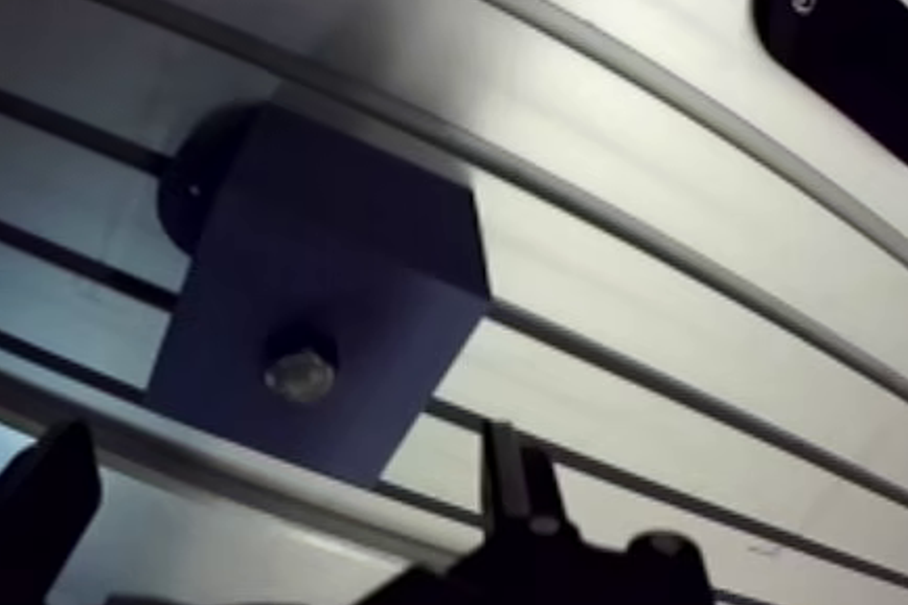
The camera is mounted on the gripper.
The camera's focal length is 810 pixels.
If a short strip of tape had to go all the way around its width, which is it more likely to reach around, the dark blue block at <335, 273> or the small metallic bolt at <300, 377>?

the small metallic bolt

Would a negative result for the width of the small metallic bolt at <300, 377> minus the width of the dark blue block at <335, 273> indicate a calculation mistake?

no

